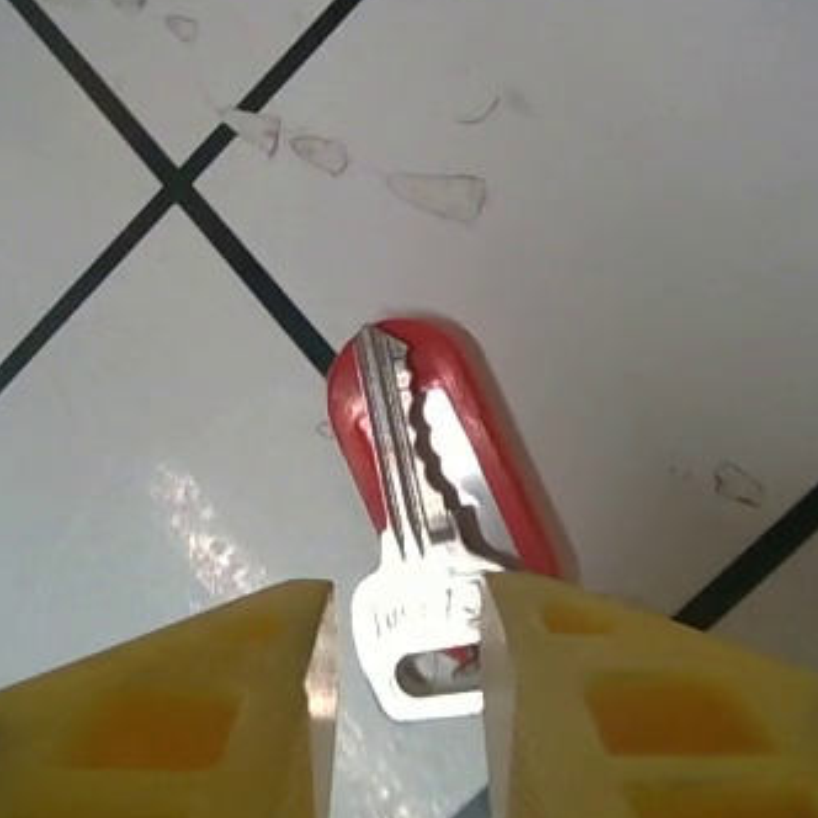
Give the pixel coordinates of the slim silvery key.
(420, 494)

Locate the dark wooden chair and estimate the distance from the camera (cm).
dark wooden chair not found

